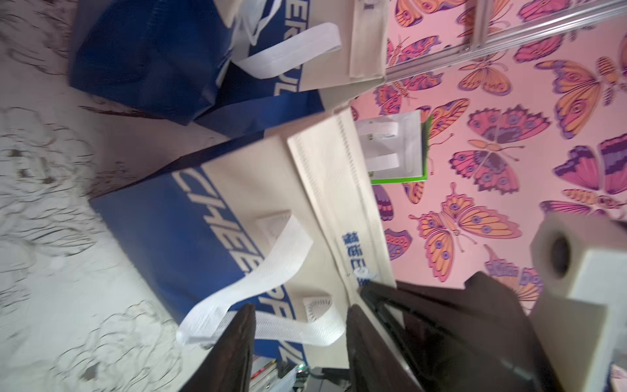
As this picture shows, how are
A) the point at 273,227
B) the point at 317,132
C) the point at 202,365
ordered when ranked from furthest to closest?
the point at 273,227 → the point at 317,132 → the point at 202,365

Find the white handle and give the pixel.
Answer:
[271,258]

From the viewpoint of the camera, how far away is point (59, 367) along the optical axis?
8.37 inches

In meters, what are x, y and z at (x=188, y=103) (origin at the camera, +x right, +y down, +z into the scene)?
(-0.130, -0.094, 0.249)

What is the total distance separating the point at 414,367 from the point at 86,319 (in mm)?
313

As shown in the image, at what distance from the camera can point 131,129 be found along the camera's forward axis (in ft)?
0.872

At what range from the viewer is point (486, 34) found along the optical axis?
1.897 ft

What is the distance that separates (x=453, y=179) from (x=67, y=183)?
0.815 m

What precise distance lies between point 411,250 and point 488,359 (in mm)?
640

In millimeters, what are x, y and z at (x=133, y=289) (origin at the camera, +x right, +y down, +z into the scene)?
(-202, 109, 262)

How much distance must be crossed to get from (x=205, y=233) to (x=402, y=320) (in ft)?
0.504

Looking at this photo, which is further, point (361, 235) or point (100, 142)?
point (100, 142)

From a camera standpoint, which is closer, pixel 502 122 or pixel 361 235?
pixel 361 235

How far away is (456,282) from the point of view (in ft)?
2.052

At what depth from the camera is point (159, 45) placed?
0.584 ft

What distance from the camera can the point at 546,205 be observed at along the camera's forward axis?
1.766ft

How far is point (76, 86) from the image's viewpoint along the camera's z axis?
22.5 centimetres

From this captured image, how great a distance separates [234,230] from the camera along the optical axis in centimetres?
14.8
